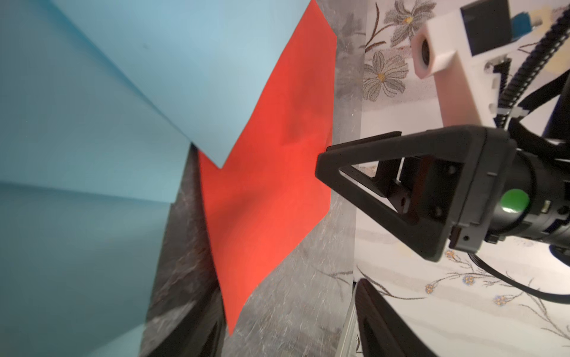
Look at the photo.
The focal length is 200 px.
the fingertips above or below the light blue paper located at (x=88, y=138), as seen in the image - below
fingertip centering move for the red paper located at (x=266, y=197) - 14mm left; 23mm up
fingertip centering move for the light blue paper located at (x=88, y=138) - 50mm left; 74mm up
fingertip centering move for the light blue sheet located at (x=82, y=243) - 52mm left; 52mm up
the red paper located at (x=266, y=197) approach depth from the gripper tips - 39mm
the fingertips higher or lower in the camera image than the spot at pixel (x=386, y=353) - higher
